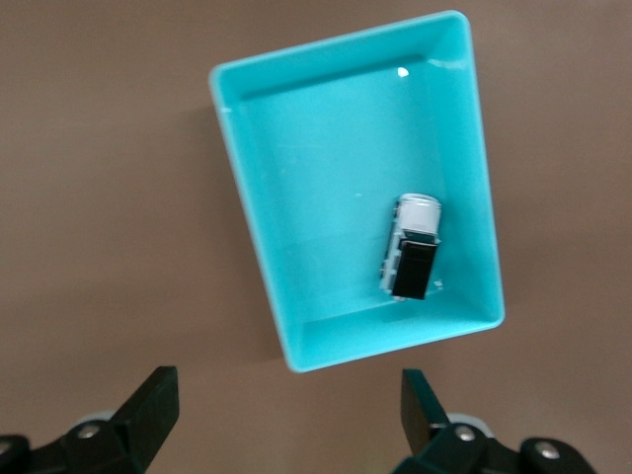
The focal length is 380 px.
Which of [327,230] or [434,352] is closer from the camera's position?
[327,230]

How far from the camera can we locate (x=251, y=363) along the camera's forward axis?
0.535 m

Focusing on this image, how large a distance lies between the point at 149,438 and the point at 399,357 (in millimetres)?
457

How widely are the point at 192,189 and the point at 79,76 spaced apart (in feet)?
0.600

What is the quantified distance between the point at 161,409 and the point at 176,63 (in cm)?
42.8

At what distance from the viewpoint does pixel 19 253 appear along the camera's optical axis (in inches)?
19.38

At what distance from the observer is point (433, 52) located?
1.405 feet

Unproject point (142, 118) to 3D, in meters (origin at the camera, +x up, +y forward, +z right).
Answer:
(0.145, 0.462, -0.214)

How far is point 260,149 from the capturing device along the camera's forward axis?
1.528 feet

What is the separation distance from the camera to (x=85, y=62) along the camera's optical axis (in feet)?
1.466

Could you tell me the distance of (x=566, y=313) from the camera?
525mm

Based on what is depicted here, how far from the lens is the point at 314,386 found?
1.786 ft

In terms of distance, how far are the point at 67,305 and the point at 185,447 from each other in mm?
265

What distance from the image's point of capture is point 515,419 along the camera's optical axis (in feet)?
1.827

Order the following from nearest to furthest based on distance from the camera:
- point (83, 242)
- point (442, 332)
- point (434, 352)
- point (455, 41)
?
point (455, 41) → point (442, 332) → point (83, 242) → point (434, 352)

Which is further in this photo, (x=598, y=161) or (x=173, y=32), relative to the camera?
(x=598, y=161)

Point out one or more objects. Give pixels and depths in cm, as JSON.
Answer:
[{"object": "bin", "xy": [326, 189], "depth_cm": 48.3}]

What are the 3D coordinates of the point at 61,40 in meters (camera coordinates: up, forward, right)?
(0.230, 0.441, -0.299)
